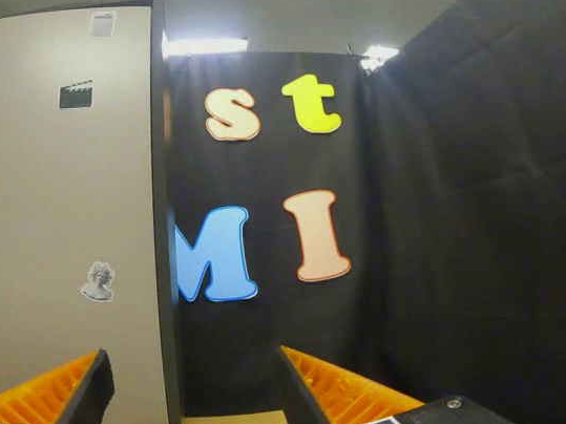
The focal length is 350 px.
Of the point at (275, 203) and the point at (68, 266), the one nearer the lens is the point at (68, 266).
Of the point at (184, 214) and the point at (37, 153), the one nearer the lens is the point at (37, 153).
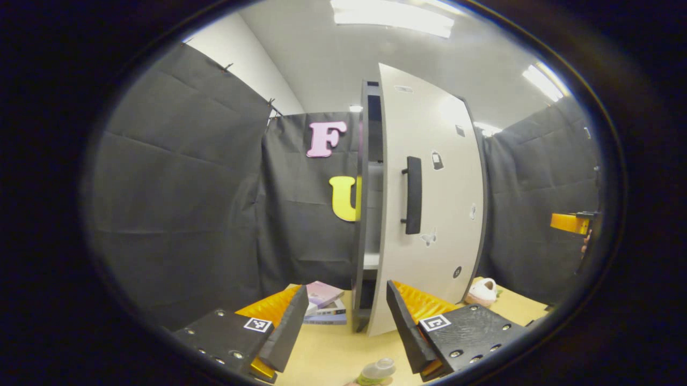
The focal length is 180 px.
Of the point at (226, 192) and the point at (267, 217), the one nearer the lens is the point at (226, 192).
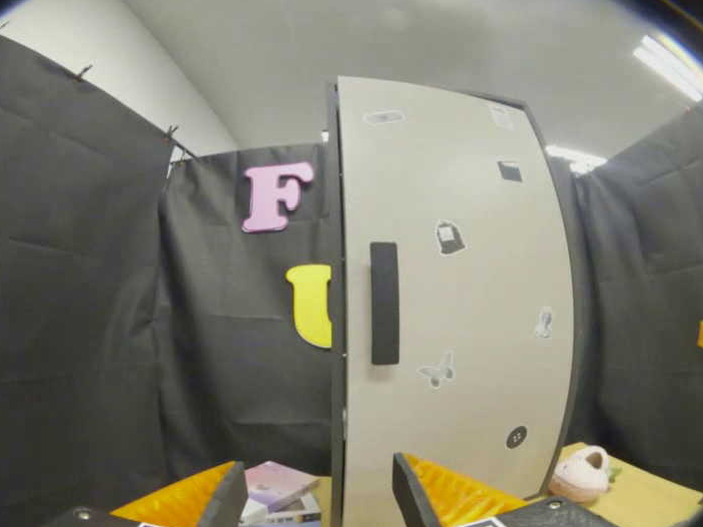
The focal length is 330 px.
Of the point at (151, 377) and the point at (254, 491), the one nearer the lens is the point at (254, 491).
